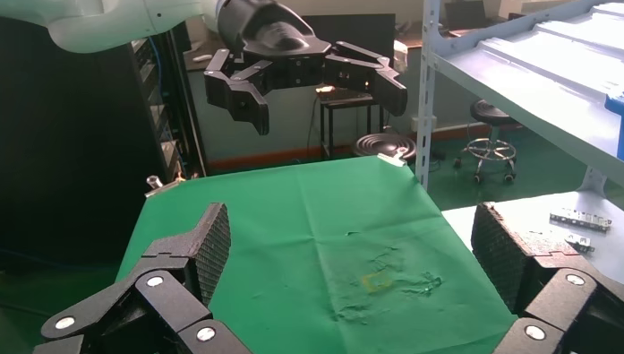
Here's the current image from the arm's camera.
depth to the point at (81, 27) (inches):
21.1
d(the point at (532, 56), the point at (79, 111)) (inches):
62.4
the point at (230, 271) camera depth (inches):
25.0
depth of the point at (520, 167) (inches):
103.7
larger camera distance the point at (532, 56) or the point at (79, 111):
point at (79, 111)
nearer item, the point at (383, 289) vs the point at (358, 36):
point at (383, 289)
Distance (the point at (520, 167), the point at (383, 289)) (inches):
97.2
